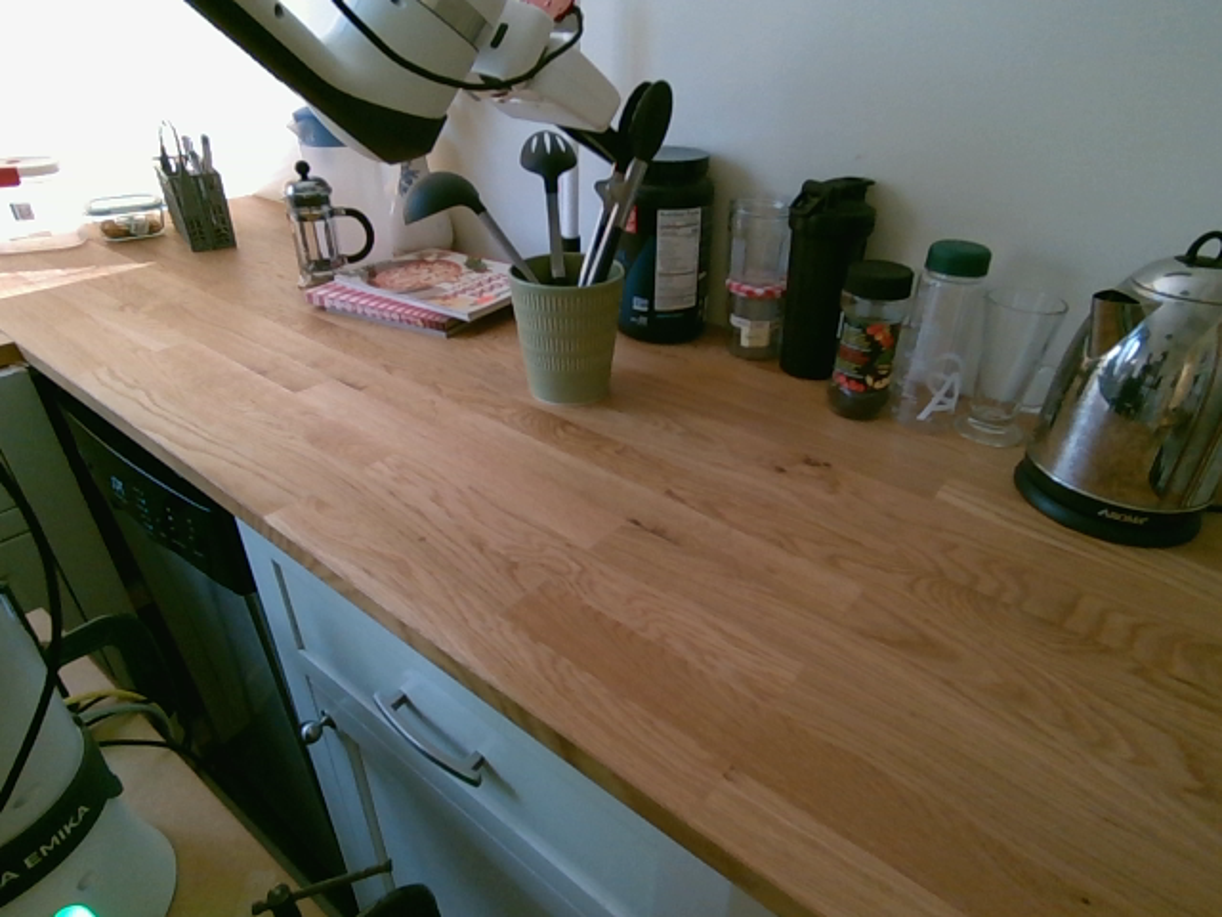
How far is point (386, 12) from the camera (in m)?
0.52
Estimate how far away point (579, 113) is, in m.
0.65
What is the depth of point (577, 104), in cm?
64.1
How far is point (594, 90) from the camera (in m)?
0.64
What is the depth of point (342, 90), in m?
0.52
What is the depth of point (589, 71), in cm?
63.5
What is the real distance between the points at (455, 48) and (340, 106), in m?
0.09
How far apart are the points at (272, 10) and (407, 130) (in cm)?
11.8
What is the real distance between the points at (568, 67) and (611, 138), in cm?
14.0
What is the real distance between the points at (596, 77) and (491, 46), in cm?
9.0
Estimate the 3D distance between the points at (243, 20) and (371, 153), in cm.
13.1
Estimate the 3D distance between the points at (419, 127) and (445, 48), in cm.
5.7
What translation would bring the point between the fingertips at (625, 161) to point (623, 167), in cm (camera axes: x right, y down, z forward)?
-0.2, 1.0, -1.1
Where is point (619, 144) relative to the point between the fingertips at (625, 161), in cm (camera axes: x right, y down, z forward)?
-0.6, -0.7, -2.8
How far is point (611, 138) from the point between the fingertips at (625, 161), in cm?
4.1
